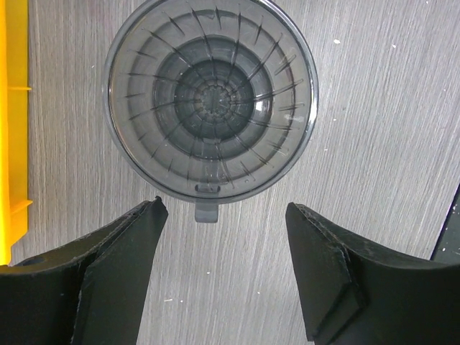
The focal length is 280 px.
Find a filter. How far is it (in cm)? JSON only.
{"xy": [211, 80], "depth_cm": 18.8}
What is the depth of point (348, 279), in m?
0.076
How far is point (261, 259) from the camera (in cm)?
35.8
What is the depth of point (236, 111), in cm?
18.6
